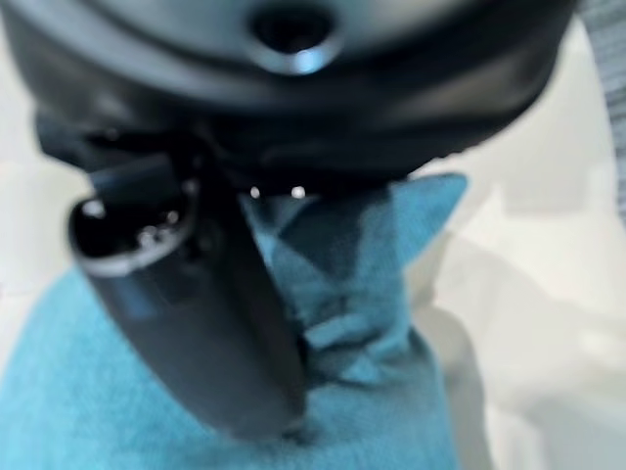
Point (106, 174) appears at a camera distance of 5.3 centimeters.
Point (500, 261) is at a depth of 18.3 centimeters.
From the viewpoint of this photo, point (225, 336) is 6.6 centimeters away.
